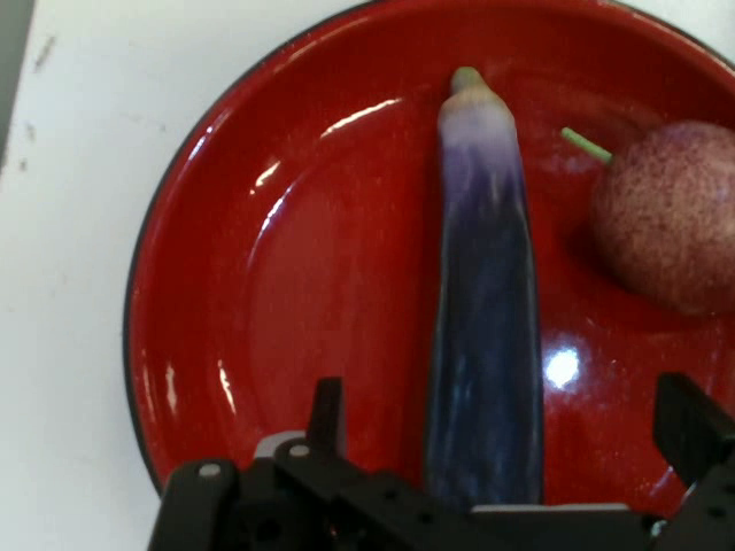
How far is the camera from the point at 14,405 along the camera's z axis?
27.7 cm

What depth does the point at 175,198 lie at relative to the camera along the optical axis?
9.89 inches

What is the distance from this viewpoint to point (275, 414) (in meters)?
0.262

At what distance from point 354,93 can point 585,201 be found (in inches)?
3.97

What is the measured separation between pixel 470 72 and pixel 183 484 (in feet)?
0.688

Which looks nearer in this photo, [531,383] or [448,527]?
[448,527]

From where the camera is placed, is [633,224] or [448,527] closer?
[448,527]

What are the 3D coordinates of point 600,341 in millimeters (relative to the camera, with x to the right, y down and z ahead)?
(85, 25, 256)

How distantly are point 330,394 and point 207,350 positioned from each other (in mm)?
114

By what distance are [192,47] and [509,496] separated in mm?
230

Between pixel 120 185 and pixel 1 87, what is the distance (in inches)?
3.25

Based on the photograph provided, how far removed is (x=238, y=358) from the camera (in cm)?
26.7

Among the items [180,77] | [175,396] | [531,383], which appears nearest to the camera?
[531,383]

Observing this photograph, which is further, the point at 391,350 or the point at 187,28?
the point at 187,28

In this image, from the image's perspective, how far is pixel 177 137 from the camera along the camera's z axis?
0.299 meters

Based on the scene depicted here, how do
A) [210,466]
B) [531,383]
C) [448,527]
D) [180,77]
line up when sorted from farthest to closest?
1. [180,77]
2. [531,383]
3. [210,466]
4. [448,527]

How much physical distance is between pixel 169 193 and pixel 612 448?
0.181 m

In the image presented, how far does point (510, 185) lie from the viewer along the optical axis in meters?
0.245

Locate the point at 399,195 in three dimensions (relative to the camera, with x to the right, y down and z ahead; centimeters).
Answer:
(1.2, -3.2, 27.9)

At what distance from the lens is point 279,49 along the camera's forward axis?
0.261m

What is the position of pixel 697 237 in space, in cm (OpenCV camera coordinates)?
(9.9, -1.1, 21.2)

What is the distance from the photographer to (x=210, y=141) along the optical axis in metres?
0.257

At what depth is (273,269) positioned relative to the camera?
27.6cm
